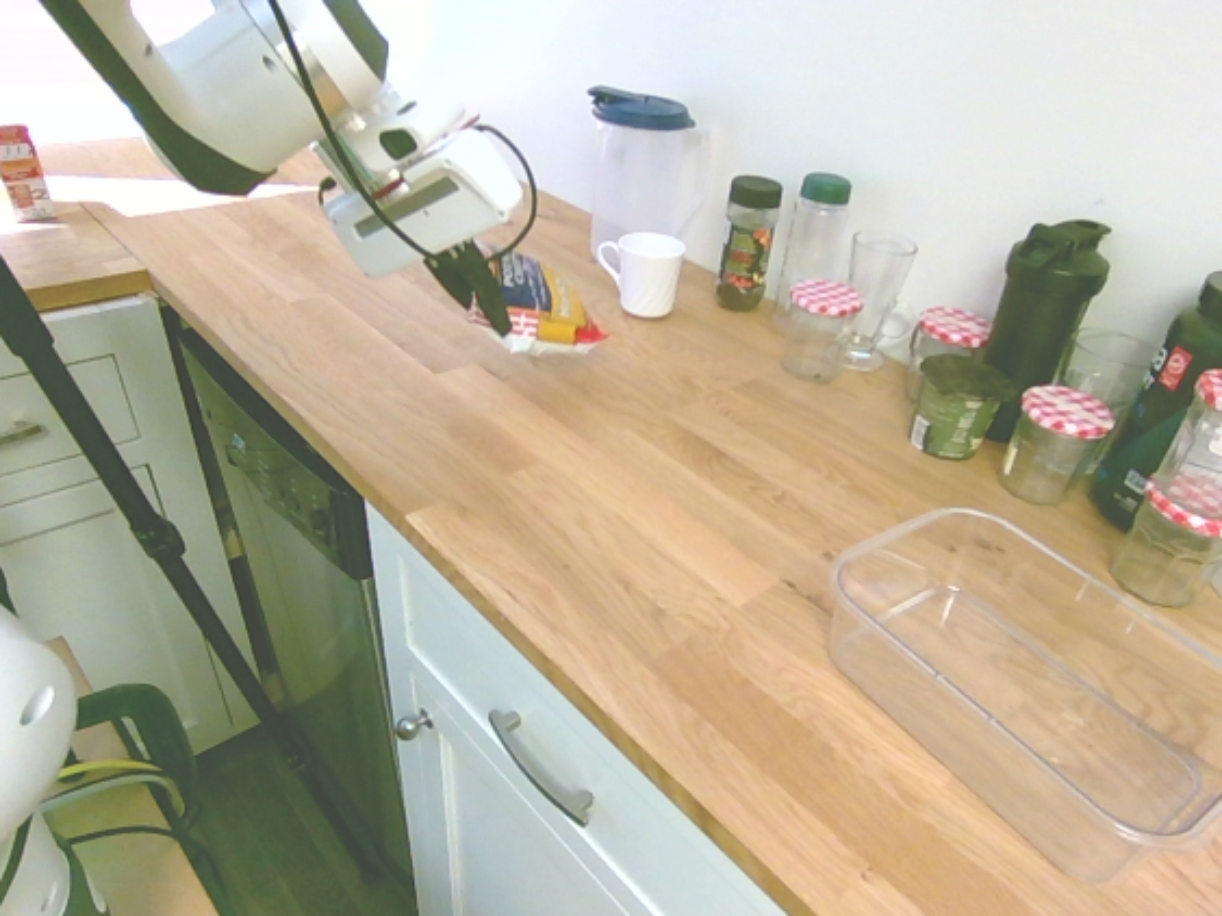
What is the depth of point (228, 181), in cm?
60.0
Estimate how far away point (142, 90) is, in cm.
51.2
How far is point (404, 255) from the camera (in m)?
0.778
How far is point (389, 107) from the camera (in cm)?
68.8
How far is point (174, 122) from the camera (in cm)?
54.9
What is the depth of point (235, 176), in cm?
60.1
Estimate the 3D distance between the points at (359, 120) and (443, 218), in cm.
9.6
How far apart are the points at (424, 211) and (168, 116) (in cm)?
22.1
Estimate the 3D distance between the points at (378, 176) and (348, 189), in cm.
3.7
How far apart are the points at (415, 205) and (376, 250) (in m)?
0.079
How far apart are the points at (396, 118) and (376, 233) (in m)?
0.118
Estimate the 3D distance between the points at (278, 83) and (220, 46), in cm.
4.1
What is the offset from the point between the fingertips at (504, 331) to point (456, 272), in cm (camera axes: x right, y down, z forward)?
-3.6, -4.3, -4.8
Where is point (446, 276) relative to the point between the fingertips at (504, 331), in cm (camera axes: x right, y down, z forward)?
-4.8, -4.2, -3.9
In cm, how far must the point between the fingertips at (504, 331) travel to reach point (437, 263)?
8.8
